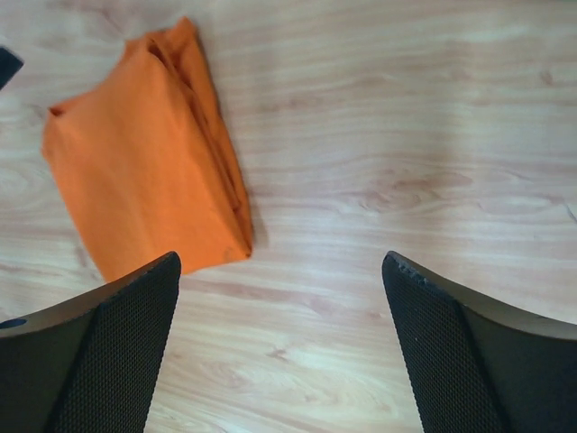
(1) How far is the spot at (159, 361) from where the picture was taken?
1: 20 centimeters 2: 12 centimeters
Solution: 2: 12 centimeters
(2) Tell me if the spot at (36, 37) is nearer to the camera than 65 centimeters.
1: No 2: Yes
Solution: 2: Yes
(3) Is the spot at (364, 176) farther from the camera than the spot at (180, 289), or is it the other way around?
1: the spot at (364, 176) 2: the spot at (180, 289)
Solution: 2: the spot at (180, 289)
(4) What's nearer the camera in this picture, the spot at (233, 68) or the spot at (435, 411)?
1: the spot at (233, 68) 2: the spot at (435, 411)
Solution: 2: the spot at (435, 411)
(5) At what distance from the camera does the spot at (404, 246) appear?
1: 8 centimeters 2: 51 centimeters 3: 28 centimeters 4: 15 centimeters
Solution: 3: 28 centimeters
